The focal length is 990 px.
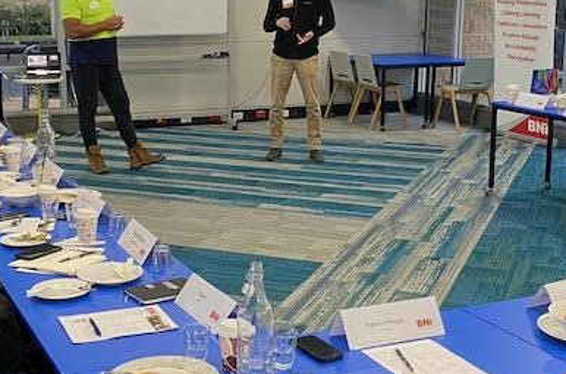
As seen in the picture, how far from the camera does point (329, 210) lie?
6.72 meters

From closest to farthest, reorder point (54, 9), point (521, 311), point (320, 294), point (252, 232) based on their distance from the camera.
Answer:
point (521, 311)
point (320, 294)
point (252, 232)
point (54, 9)

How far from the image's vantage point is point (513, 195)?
7.25 meters

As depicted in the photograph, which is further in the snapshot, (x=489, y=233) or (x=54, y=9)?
(x=54, y=9)

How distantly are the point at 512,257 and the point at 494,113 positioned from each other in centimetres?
179

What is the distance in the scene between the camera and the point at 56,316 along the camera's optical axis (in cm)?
266

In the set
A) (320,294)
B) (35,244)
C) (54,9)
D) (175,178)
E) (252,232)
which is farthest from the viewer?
(54,9)

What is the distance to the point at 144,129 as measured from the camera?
1010 cm

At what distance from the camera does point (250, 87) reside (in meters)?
10.8

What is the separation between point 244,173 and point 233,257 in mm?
2451

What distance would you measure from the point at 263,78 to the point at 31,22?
2.53m

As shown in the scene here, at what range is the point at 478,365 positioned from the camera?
237 centimetres

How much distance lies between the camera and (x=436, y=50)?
11540 mm

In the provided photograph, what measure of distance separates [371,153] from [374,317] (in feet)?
21.2

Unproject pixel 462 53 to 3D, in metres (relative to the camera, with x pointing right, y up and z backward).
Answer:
(1.99, 1.48, -11.18)

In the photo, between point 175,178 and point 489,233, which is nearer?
point 489,233

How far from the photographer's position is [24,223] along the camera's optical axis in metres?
3.55

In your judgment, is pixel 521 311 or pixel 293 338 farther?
pixel 521 311

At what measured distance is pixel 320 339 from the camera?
247 centimetres

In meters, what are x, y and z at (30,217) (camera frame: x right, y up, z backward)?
(-0.95, -0.11, -3.66)

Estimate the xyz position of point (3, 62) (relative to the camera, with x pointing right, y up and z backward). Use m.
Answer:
(-2.80, 1.25, -9.85)

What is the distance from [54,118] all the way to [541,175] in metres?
4.79

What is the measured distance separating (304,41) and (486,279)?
3.45 metres
